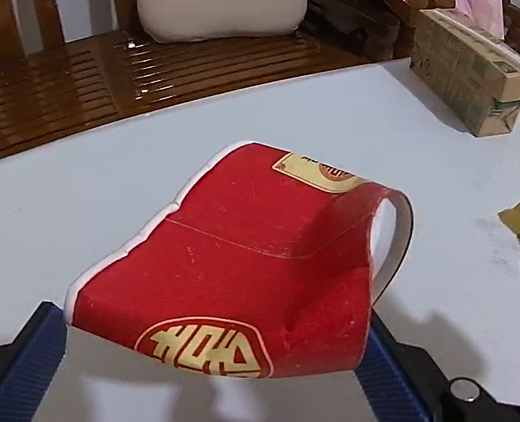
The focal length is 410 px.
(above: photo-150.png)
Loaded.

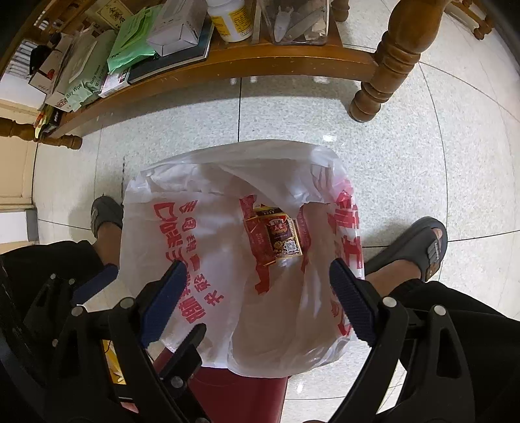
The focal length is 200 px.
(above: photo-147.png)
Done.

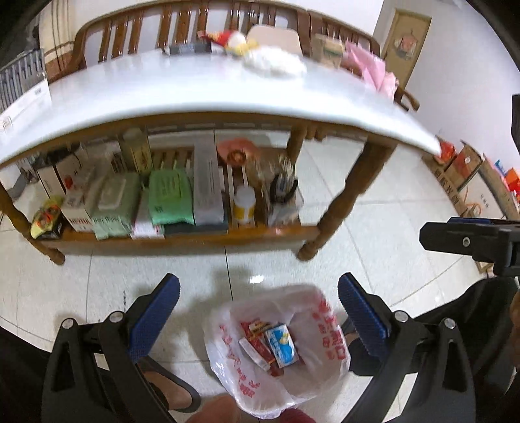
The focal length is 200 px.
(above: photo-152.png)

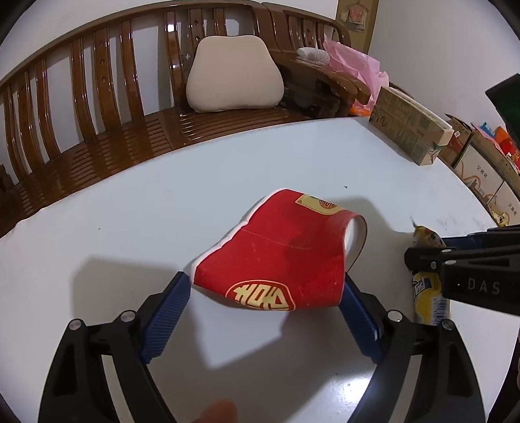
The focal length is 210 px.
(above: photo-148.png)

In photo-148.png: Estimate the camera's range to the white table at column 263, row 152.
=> 21.6 centimeters
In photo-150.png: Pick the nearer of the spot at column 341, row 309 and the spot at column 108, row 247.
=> the spot at column 341, row 309
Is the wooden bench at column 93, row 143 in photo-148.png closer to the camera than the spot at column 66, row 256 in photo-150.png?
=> nope
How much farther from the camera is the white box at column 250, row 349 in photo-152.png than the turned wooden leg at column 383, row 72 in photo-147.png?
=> 20.9 centimeters
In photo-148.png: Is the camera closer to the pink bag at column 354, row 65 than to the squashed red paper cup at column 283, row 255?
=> nope
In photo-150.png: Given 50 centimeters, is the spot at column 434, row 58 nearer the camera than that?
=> yep
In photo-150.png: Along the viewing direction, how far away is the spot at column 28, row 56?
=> 91.0 centimeters
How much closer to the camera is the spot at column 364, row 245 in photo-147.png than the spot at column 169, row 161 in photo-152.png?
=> 21.8 centimeters
